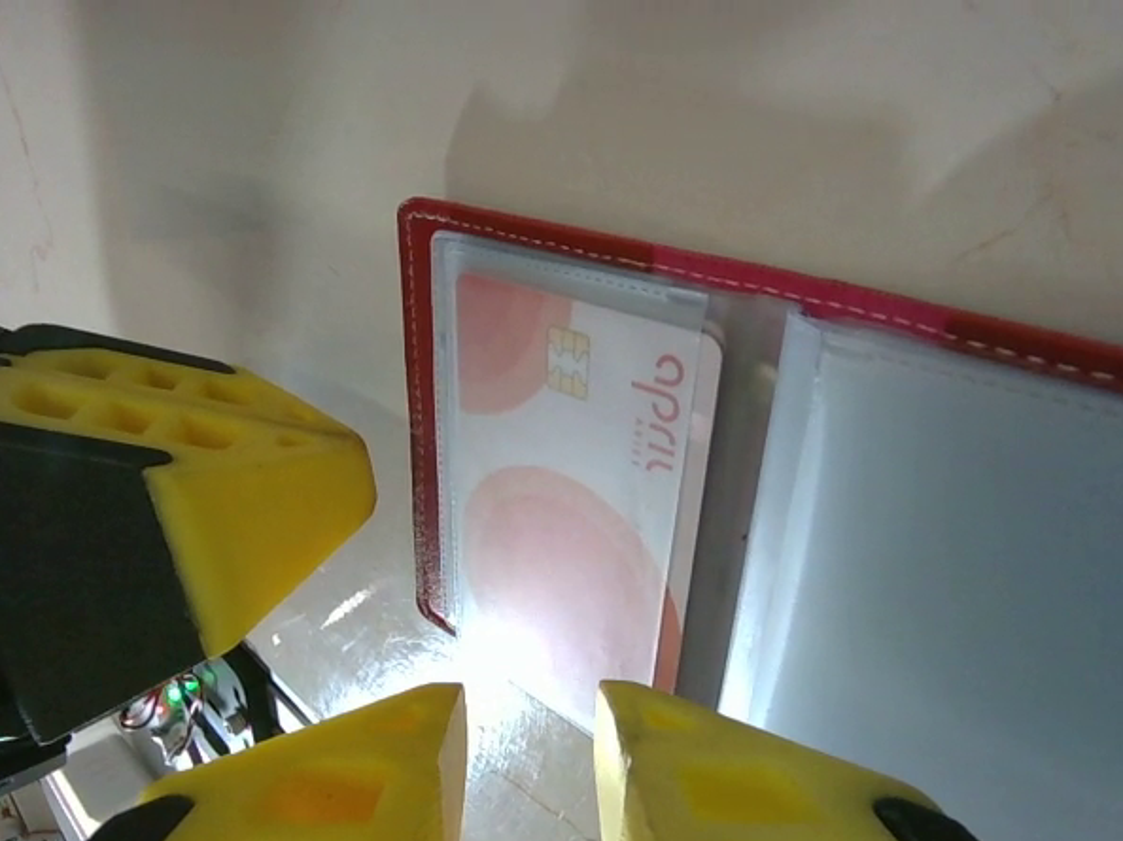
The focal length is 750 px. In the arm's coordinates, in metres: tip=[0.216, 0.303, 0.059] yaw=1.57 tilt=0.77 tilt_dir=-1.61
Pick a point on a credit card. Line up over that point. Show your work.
Credit card: pixel (573, 473)
Spot straight below the gripper: (698, 592)
Offset right in the image ≈ -0.026 m
Offset up in the image ≈ 0.012 m
Image right, in the arm's axes = (cos(yaw), sin(yaw)) = (cos(1.57), sin(1.57)) = (0.001, 1.000)
Image up, in the arm's axes = (-sin(yaw), cos(yaw)) = (-1.000, 0.001)
Move = offset right × image right + offset up × image up = -0.026 × (0.001, 1.000) + 0.012 × (-1.000, 0.001) = (-0.012, -0.026) m
Goal = tip + move = (0.216, 0.303) + (-0.012, -0.026) = (0.204, 0.277) m
Distance to move = √((-0.012)² + (-0.026)²) = 0.029 m
Lined up before moving (within 0.02 m)? 0.029 ≥ 0.02, so no
